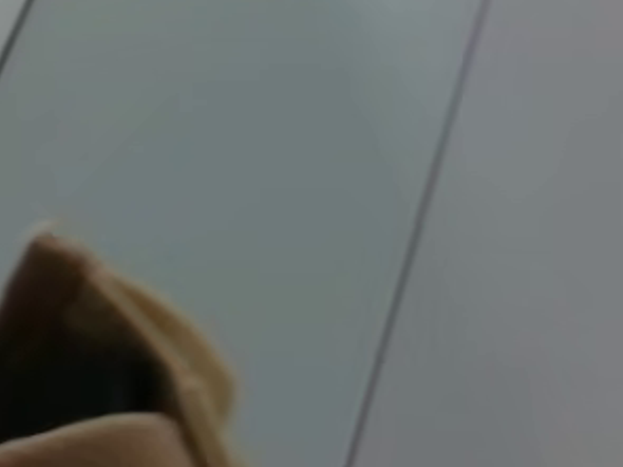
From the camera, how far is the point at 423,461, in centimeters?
60.3
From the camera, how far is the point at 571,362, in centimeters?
58.5
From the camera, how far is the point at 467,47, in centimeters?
70.6
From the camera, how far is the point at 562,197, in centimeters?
62.9
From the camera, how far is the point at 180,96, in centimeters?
83.0
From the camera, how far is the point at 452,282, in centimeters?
64.1
